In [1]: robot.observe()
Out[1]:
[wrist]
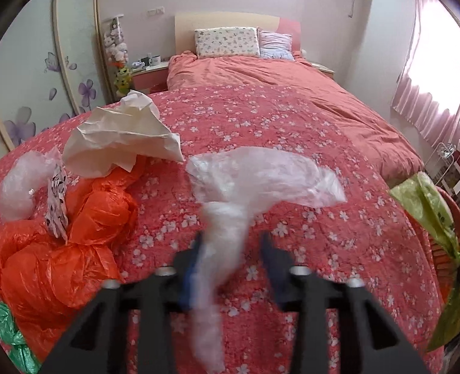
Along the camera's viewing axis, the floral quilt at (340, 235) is 131 millimeters out.
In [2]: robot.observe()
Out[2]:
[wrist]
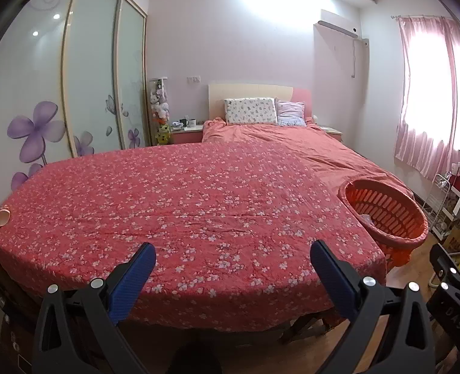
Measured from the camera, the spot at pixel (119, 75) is 1368 millimeters away.
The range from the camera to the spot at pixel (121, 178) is 434 millimeters.
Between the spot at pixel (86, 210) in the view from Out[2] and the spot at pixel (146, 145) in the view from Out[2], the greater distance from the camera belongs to the spot at pixel (146, 145) in the view from Out[2].
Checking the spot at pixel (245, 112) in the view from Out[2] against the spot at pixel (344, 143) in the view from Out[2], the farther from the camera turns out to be the spot at pixel (344, 143) in the view from Out[2].
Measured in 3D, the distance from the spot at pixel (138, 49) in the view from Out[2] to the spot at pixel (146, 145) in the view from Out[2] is 1382 millimeters.
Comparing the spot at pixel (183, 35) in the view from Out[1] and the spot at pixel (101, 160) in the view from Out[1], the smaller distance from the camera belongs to the spot at pixel (101, 160) in the view from Out[1].
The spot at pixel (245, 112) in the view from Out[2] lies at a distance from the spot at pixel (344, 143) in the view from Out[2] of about 1942 millimeters.
